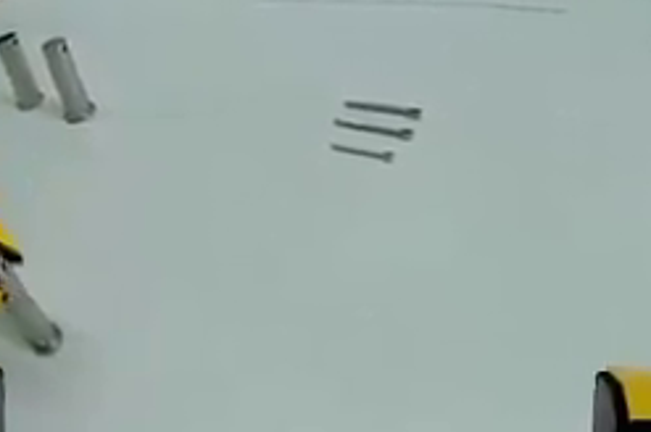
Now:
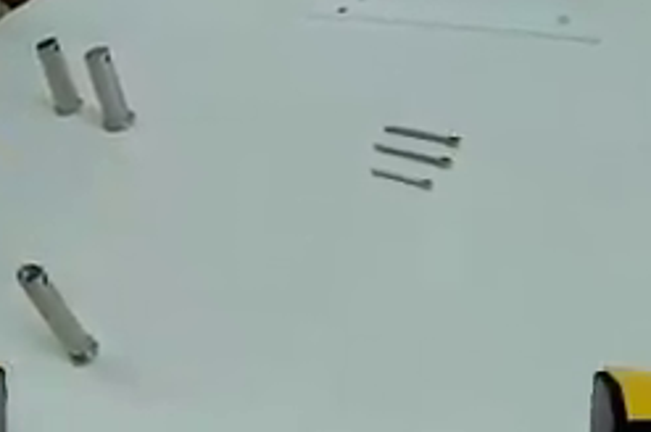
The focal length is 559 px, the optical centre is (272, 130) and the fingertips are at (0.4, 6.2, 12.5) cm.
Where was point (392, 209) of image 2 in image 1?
[355, 185]
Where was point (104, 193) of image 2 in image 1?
[68, 185]
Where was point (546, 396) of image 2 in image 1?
[522, 374]
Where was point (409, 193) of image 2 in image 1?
[372, 167]
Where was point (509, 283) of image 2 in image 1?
[477, 254]
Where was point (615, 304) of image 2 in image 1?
[587, 274]
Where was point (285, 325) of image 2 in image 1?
[252, 305]
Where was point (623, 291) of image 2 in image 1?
[594, 260]
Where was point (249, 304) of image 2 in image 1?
[214, 286]
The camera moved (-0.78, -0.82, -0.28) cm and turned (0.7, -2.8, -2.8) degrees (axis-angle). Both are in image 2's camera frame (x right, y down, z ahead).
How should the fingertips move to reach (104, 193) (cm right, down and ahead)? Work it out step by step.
In image 1: (68, 185)
Lens distortion: too large to triangulate
Estimated depth ≈ 36.2 cm
Right of the camera ≈ -11.3 cm
Down from the camera ≈ 4.2 cm
From the fingertips = (right, down, depth) − fingertips = (-11.3, 4.2, 36.2) − (0.4, 6.2, 12.5) = (-11.7, -2.0, 23.7) cm
Would the fingertips close on that exact spot? no
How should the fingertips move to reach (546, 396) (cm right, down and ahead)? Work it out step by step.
In image 1: (522, 374)
Lens distortion: too large to triangulate
Estimated depth ≈ 20.2 cm
Right of the camera ≈ 11.9 cm
Down from the camera ≈ 11.6 cm
From the fingertips = (right, down, depth) − fingertips = (11.9, 11.6, 20.2) − (0.4, 6.2, 12.5) = (11.5, 5.4, 7.7) cm
Would the fingertips close on that exact spot? no
